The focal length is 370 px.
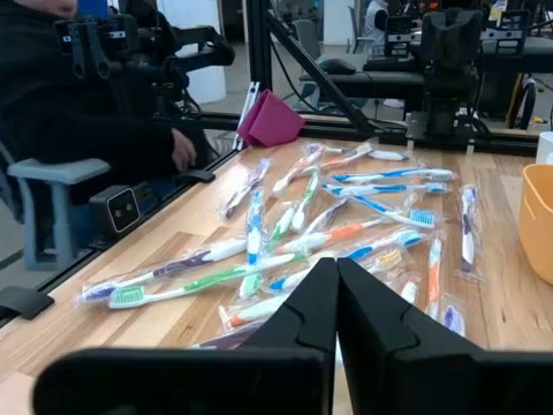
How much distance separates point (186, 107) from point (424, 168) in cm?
57.4

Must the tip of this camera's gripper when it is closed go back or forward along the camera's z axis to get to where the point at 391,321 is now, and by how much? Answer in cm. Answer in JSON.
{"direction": "back", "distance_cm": 4.1}

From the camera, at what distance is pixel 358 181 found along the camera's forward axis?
563 millimetres

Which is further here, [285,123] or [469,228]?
[285,123]

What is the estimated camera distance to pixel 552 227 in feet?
1.04

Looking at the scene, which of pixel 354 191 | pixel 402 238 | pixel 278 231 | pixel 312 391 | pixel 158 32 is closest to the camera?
pixel 312 391

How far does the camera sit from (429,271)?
37.0 centimetres

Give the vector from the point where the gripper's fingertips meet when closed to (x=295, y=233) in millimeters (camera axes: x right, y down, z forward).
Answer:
(5, 11, 330)

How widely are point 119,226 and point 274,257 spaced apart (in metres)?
0.20

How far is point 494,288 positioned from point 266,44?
59.5 cm

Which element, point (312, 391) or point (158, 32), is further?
point (158, 32)

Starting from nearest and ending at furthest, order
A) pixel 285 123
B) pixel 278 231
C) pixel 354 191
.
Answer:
pixel 278 231 < pixel 354 191 < pixel 285 123

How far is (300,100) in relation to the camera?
0.92 meters

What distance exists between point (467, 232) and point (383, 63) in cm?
83.1

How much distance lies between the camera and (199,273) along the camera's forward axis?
385 mm

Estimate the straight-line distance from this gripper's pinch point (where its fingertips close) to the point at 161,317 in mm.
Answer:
265

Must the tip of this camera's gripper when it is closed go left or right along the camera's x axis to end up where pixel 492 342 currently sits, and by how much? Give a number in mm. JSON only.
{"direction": "right", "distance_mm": 156}

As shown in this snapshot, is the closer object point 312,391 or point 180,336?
point 312,391

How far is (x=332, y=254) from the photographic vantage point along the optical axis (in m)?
0.40

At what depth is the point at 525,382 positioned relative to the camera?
3.4cm

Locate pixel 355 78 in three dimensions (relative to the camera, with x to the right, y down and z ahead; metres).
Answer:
(0.228, -0.369, 1.062)

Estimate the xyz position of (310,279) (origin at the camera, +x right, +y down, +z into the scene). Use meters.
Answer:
(0.008, 0.017, 0.088)

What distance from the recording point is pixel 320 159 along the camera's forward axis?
651 mm

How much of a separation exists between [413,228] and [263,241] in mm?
171

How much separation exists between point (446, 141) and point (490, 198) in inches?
8.16

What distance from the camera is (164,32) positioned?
0.82m

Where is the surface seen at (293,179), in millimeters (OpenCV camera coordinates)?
(27, -44, 583)
